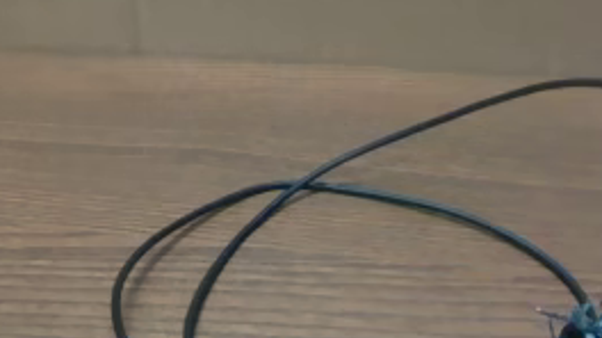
Work out how far point (x=441, y=17) is from the camera's viewpoint. Answer in centimeters.
approximately 62.0 centimeters
What is the distance between the camera and point (x=28, y=115) in centimeters?
approximately 53.8 centimeters
Who's closer to the camera, point (x=254, y=67) or point (x=345, y=275)?
point (x=345, y=275)
